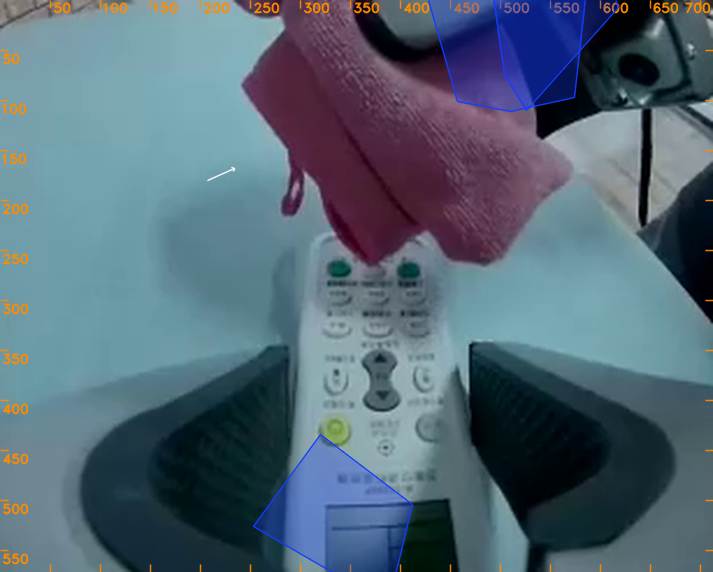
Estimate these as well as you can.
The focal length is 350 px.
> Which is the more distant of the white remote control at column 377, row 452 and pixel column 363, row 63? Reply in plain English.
the white remote control at column 377, row 452
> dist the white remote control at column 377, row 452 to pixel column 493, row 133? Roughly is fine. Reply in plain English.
roughly 3 inches
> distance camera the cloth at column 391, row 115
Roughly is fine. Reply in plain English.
About 3 inches.
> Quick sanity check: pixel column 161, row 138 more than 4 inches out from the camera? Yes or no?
yes
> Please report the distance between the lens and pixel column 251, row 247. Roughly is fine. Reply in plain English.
Maybe 6 inches.
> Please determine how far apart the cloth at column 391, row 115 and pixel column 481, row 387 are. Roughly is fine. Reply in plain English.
It comes to 3 inches.
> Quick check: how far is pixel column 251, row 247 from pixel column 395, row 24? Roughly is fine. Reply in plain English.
Roughly 4 inches in a straight line.
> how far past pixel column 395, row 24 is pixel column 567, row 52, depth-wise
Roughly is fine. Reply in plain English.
Close to 2 inches.
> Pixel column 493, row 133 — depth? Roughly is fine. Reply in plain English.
Somewhere near 3 inches.
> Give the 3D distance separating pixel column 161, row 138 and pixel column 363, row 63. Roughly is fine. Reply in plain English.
They're about 7 inches apart.
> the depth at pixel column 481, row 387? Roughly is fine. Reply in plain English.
4 inches, roughly.
